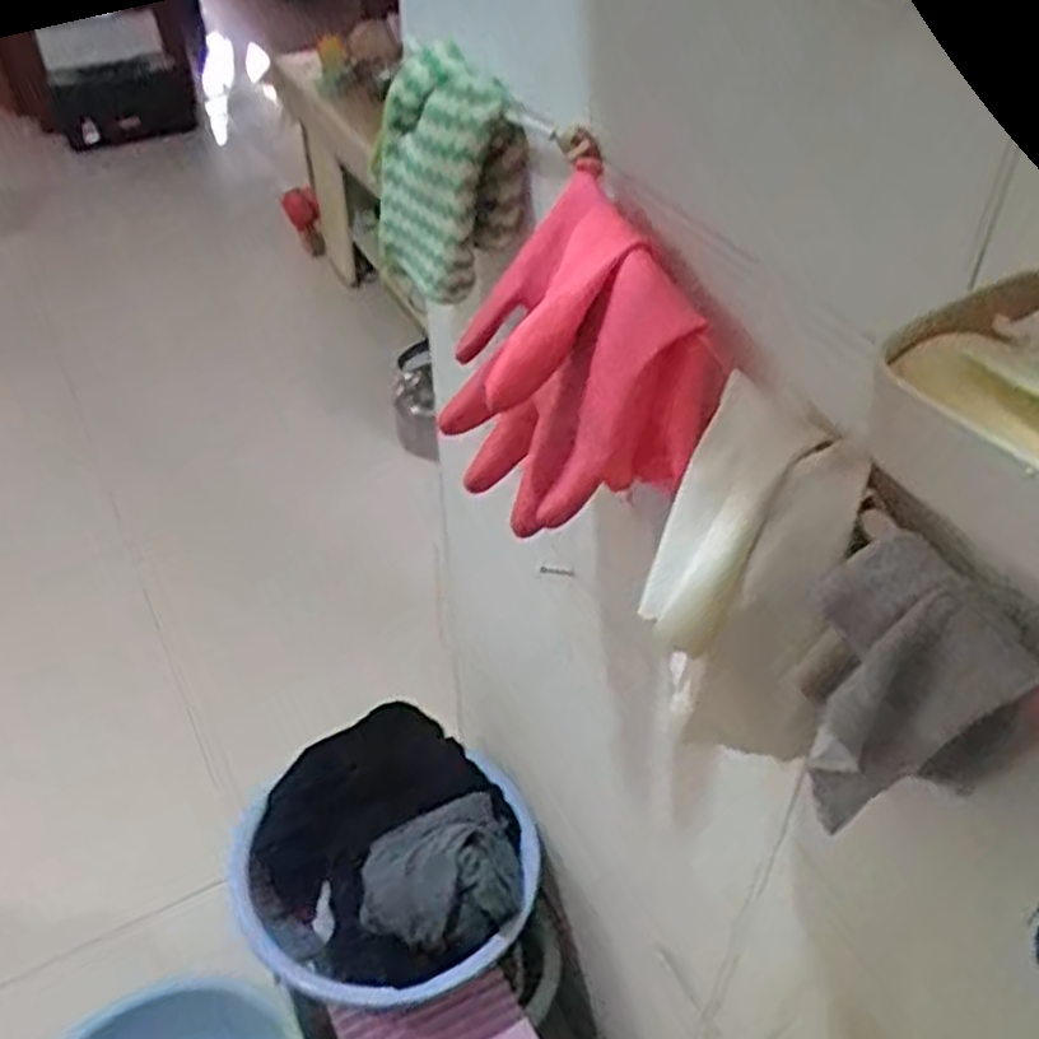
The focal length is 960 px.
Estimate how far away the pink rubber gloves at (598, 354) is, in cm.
51.5
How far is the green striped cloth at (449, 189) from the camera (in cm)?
62.5
